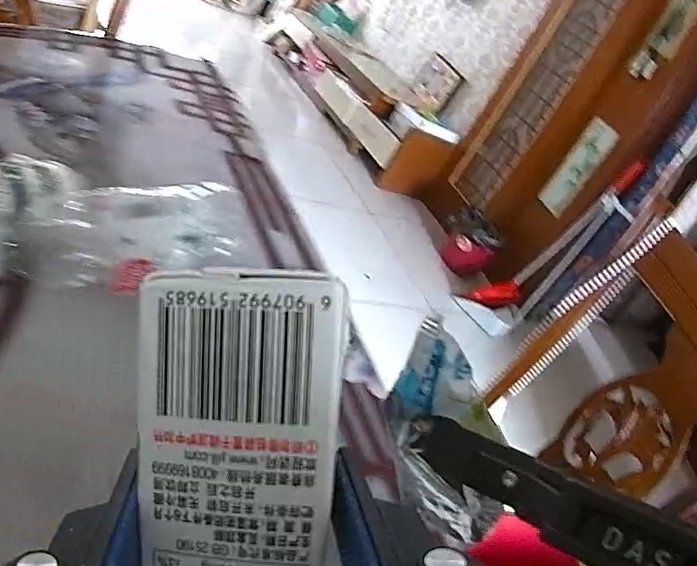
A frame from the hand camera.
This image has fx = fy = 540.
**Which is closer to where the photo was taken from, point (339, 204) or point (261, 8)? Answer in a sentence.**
Between point (339, 204) and point (261, 8), the one that comes first in depth is point (339, 204).

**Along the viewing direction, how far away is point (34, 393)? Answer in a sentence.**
Point (34, 393) appears at a camera distance of 0.23 metres.

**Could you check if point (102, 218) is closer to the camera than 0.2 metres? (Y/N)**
N

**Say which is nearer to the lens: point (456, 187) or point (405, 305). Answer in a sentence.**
Of point (456, 187) and point (405, 305), the camera is closer to point (405, 305).

